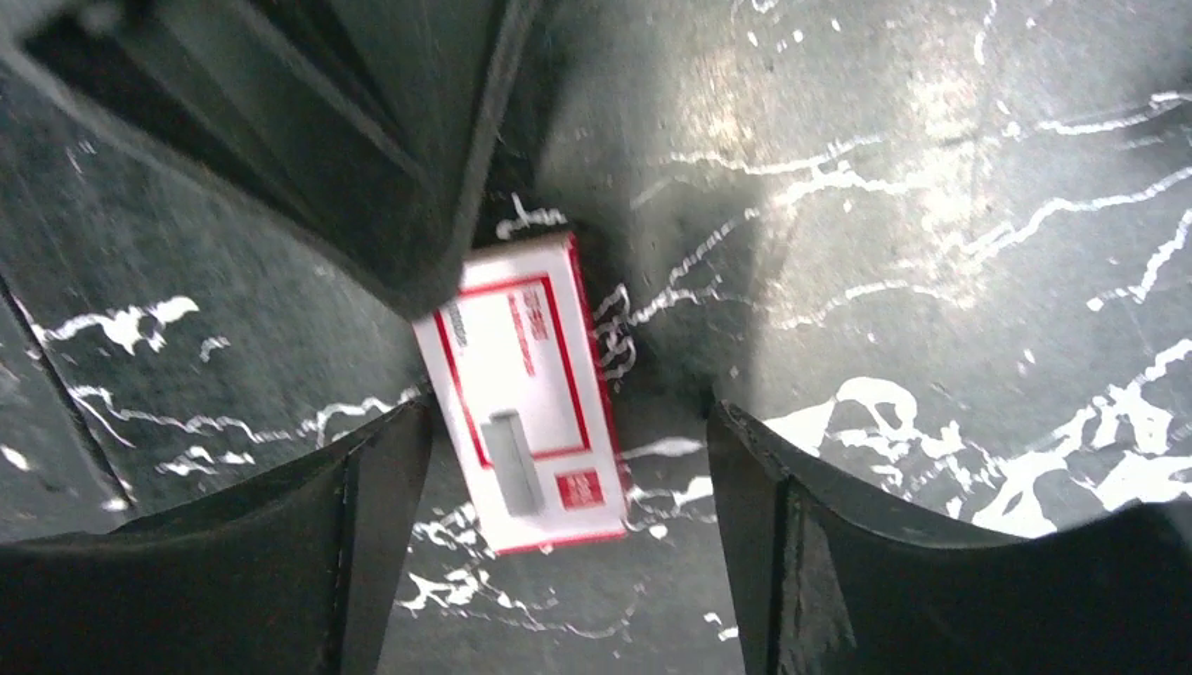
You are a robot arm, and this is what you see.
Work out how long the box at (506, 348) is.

7.3 centimetres

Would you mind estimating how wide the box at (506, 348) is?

3.7 centimetres

